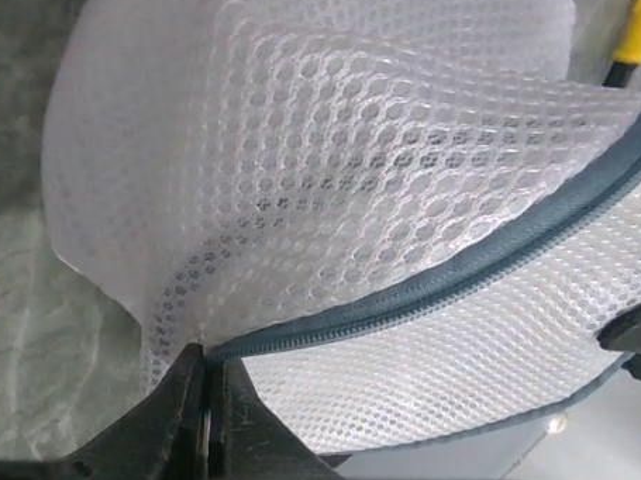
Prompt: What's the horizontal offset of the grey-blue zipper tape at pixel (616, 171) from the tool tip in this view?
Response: 7.7 cm to the right

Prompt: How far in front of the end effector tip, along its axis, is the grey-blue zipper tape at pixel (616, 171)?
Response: approx. 0.8 cm

